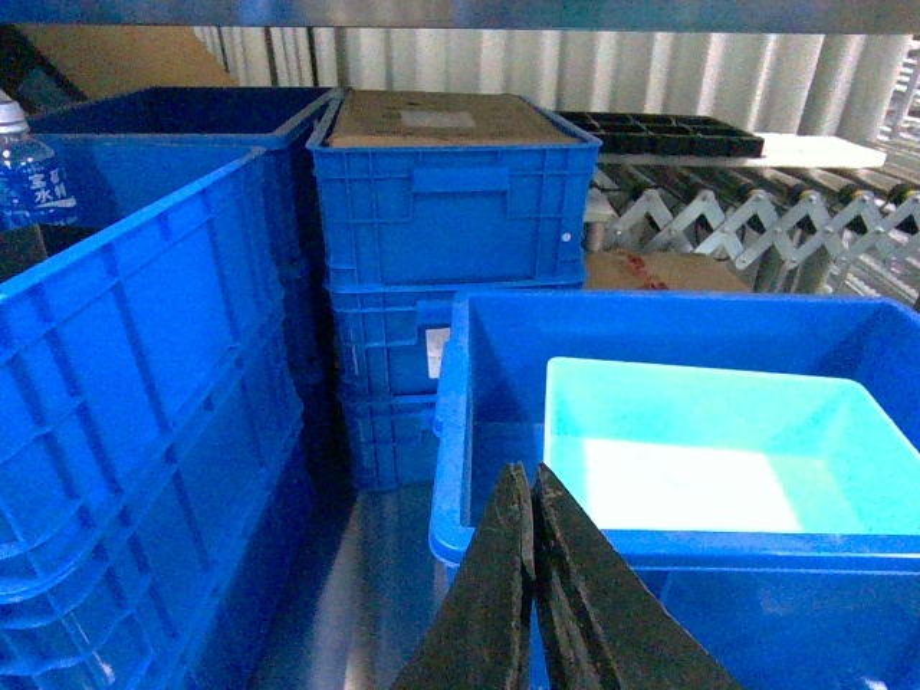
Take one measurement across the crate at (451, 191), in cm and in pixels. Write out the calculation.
Actual size ≈ 29.9 cm
Edge pixels: (319, 195), (587, 187)
Apparent size = sqrt((587 - 319)^2 + (195 - 187)^2) = 268 px
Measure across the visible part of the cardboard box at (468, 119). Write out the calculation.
Actual size ≈ 28.3 cm
Edge pixels: (338, 119), (545, 119)
Apparent size = 545 - 338 = 207 px
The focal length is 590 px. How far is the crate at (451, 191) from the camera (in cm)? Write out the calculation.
Depth = focal length * actual size / apparent size = 590 * 29.9 / 268 = 65.8 cm
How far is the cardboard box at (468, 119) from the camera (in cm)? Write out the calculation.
Depth = focal length * actual size / apparent size = 590 * 28.3 / 207 = 80.7 cm
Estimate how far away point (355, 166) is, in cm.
61.3
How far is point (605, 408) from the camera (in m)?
0.64
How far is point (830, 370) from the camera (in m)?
0.66
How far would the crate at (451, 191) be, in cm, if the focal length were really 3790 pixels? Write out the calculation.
Depth = focal length * actual size / apparent size = 3790 * 29.9 / 268 = 422.8 cm
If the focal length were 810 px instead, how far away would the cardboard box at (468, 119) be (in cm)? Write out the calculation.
Depth = focal length * actual size / apparent size = 810 * 28.3 / 207 = 110.7 cm
